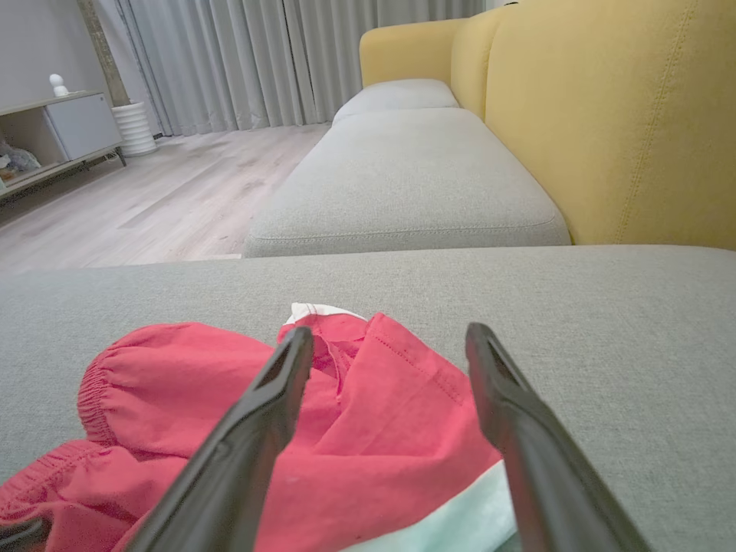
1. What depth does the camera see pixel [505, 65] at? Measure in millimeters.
1152
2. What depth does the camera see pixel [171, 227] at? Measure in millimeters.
1685
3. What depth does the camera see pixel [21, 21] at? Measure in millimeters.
2453
